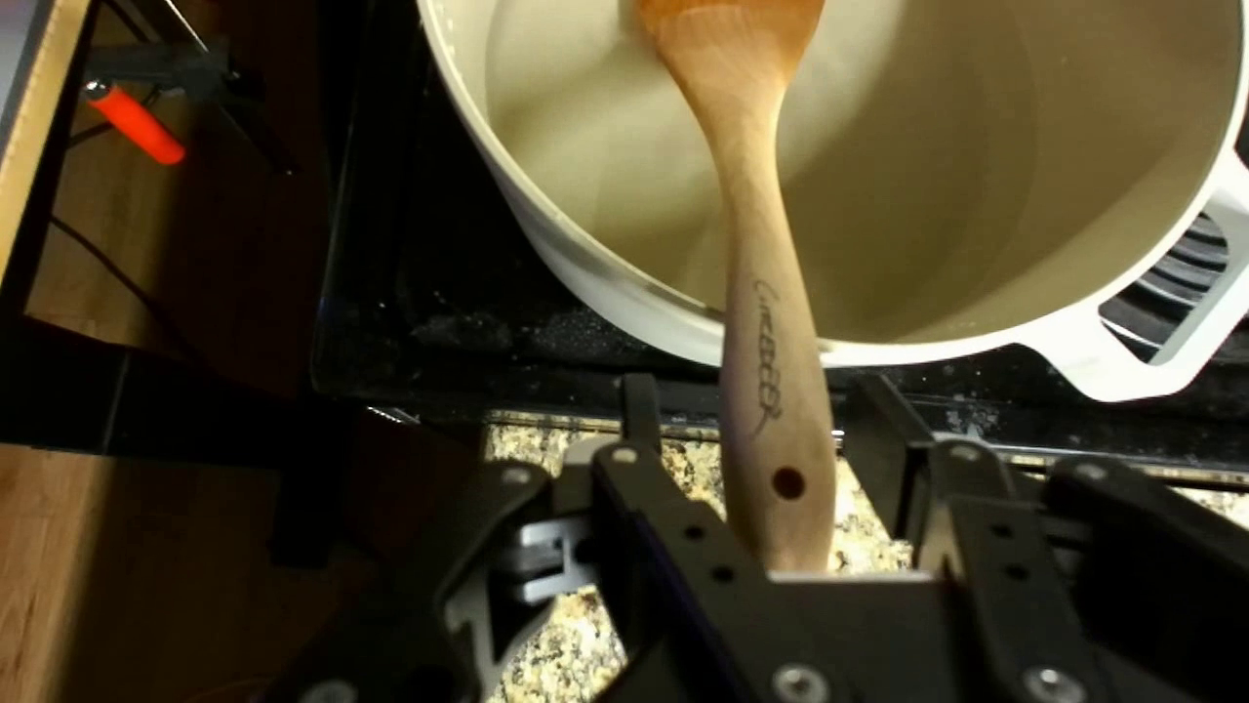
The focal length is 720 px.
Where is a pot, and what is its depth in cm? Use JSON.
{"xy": [1008, 130], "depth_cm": 29.6}
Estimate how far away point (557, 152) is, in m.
0.283
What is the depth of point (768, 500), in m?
0.146
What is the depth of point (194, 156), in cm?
118.0
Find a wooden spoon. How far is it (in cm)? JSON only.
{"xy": [730, 42], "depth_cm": 22.1}
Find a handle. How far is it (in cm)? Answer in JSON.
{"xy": [778, 447], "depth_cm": 15.0}
